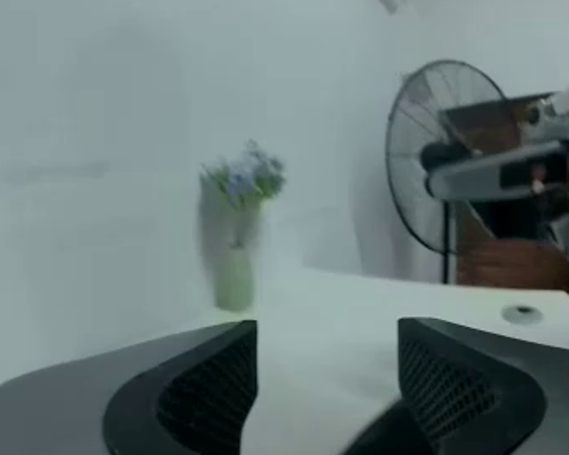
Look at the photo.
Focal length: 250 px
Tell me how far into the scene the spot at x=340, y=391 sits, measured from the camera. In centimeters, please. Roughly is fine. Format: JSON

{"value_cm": 26}

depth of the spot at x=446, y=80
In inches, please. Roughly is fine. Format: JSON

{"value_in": 30}

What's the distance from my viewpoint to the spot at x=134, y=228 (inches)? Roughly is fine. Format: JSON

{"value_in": 15}

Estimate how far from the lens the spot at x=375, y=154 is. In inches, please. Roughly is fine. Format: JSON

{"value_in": 40}

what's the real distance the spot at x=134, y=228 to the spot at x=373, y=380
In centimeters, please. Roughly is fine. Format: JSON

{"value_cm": 40}

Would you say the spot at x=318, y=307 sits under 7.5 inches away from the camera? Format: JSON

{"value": false}

